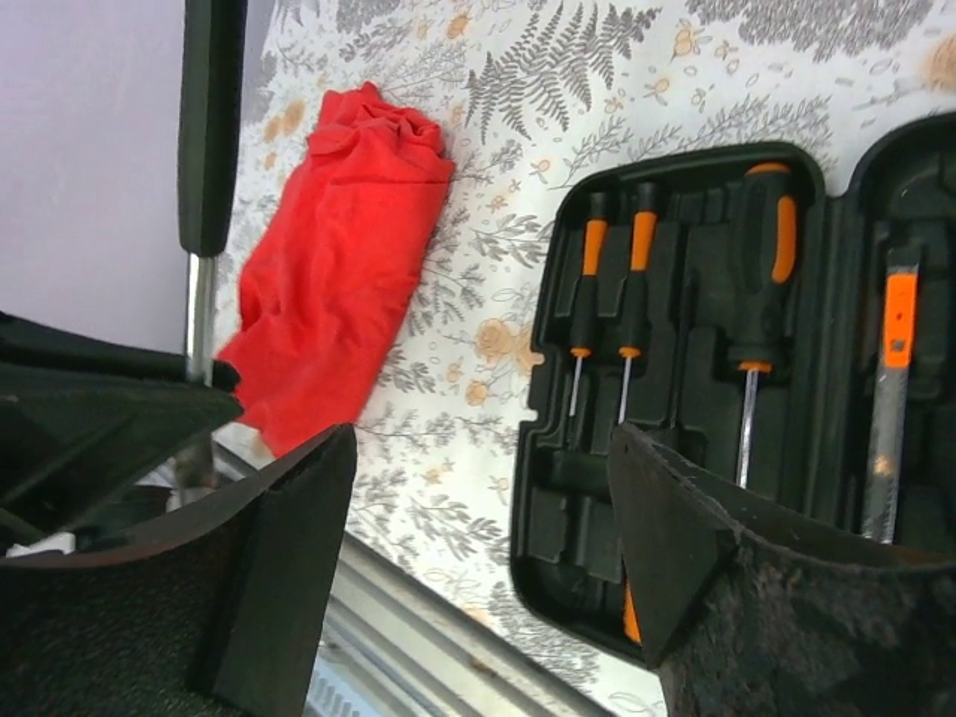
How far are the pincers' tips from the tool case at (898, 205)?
about 23.2 centimeters

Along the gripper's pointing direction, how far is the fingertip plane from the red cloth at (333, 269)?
about 28.9 centimeters

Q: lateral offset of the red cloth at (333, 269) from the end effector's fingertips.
12.4 centimeters left

